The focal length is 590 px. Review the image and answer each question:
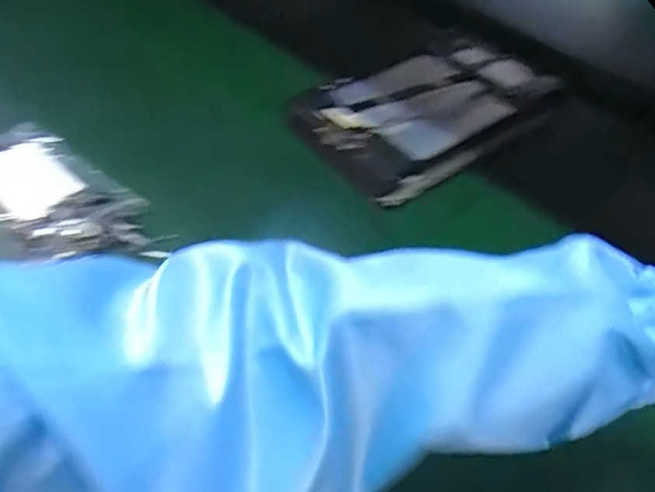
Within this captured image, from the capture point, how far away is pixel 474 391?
0.711ft

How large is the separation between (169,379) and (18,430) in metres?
0.045

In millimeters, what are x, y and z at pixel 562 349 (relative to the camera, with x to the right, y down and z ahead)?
(86, 38, 215)

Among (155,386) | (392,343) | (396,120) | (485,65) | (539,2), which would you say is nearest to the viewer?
(155,386)

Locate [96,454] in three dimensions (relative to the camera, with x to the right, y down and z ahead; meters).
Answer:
(-0.070, 0.063, 0.177)

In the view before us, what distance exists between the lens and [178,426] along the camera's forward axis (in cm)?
19.0

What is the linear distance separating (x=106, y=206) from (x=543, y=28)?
44.07 inches

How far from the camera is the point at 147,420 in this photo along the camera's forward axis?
0.185m

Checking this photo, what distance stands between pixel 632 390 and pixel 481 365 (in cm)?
7.0

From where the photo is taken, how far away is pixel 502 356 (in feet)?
0.704

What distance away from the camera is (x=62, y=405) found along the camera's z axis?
171 millimetres

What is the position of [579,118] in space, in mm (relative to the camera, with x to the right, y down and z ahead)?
(503, -254, 1167)

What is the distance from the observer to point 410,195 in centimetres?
50.0

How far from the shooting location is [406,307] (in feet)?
0.692

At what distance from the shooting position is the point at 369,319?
210 millimetres

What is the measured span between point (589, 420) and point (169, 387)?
0.551 feet

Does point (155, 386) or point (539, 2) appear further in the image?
point (539, 2)

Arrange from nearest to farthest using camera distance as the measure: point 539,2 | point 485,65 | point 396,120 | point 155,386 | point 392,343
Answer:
point 155,386, point 392,343, point 396,120, point 485,65, point 539,2

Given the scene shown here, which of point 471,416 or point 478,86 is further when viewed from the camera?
point 478,86

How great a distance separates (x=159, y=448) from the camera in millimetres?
186
